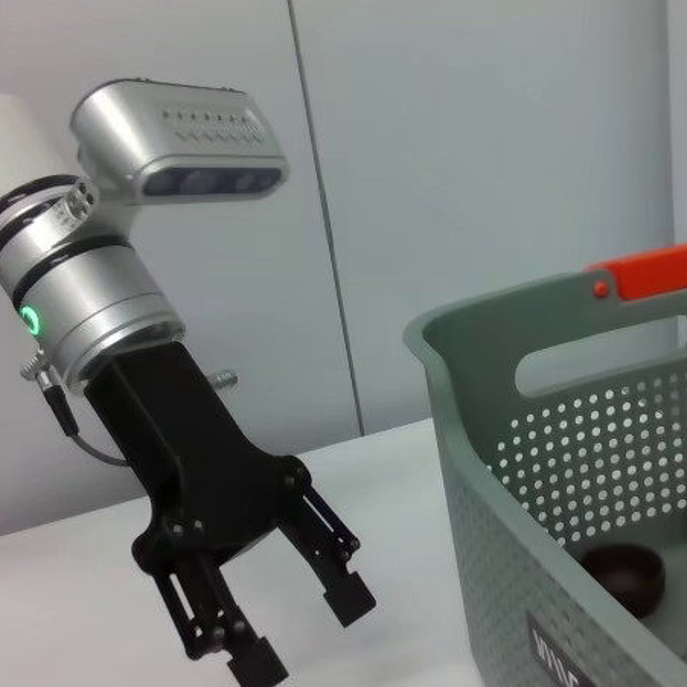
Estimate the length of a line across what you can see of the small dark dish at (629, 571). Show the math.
Actual size: about 4.2 cm
Edges: (606, 546), (660, 599)
Apparent size = sqrt((660 - 606)^2 + (599 - 546)^2) = 76 px
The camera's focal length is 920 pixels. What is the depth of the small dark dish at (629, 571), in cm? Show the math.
Distance = focal length * actual size / apparent size = 920 * 4.2 / 76 = 50.8 cm
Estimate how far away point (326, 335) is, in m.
0.776
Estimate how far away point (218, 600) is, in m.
0.374
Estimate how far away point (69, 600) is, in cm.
61.4
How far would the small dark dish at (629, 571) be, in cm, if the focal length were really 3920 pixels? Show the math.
Distance = focal length * actual size / apparent size = 3920 * 4.2 / 76 = 216.6 cm
